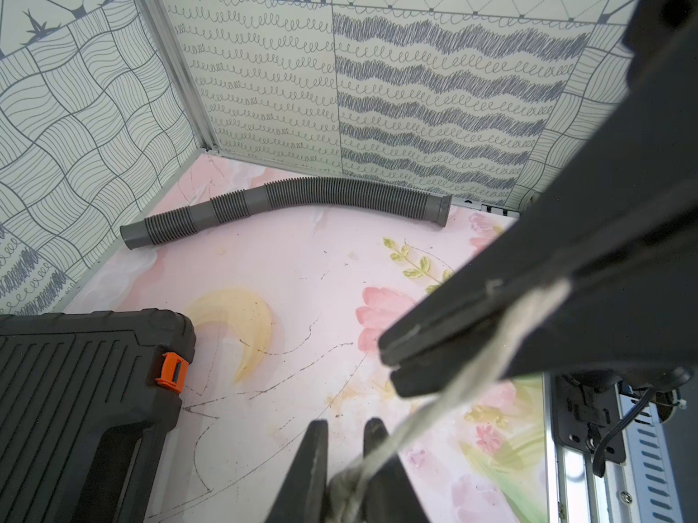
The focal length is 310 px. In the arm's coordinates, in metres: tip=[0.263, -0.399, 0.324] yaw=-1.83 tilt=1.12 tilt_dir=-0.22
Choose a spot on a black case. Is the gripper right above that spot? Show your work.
Black case: pixel (45, 405)
Going straight down, the gripper lands at: (369, 490)
Error right in the picture ≈ -0.345 m
Error up in the picture ≈ 0.070 m
Picture right, in the arm's axes = (cos(yaw), sin(yaw)) = (cos(-1.83), sin(-1.83)) = (-0.256, -0.967)
Picture up, in the arm's axes = (-sin(yaw), cos(yaw)) = (0.967, -0.256)
Move = error right × picture right + error up × picture up = -0.345 × (-0.256, -0.967) + 0.070 × (0.967, -0.256) = (0.156, 0.316) m
Target = tip + move = (0.263, -0.399) + (0.156, 0.316) = (0.419, -0.083) m
Distance to move = √(0.156² + 0.316²) = 0.352 m
Lined up (within 0.02 m)? 0.352 ≥ 0.02, so no
